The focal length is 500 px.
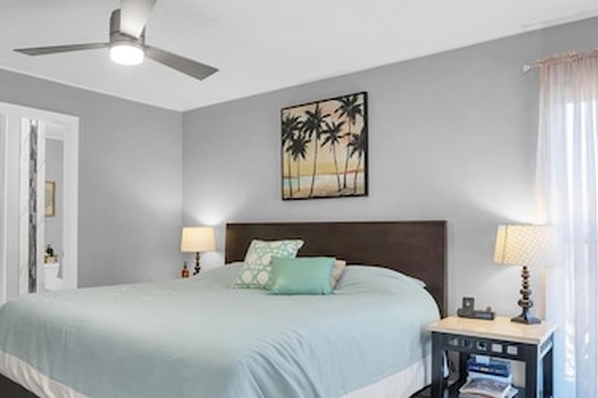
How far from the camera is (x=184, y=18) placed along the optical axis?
2974 millimetres

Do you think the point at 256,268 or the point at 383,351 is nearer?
the point at 383,351

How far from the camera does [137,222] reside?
15.9 feet

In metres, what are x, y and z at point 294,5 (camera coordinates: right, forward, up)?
(-0.04, 2.90, 1.10)

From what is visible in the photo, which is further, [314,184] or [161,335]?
[314,184]

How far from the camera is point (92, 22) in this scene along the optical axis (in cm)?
301

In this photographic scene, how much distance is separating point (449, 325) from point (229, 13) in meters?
2.23

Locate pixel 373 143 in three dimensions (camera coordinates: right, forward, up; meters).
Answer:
(0.56, 4.03, 0.43)

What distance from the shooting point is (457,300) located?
3596 mm

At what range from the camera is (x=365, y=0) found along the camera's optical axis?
2.89 metres

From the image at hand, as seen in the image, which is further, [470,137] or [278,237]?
[278,237]

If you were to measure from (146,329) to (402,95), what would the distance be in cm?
264

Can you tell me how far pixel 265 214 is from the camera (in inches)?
184

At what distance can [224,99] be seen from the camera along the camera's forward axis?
4.93 m

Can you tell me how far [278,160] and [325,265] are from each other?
1453 mm

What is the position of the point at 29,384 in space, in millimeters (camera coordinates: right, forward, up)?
(-1370, 2391, -942)

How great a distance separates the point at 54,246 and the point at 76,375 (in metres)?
4.06

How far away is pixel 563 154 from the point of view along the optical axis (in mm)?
3223

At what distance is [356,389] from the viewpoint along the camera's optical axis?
2332mm

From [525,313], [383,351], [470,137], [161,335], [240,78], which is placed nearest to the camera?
[161,335]

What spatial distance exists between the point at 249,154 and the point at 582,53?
271cm

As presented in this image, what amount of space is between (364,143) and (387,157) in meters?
0.23

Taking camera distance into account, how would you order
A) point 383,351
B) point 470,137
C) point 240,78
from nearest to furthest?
point 383,351 → point 470,137 → point 240,78
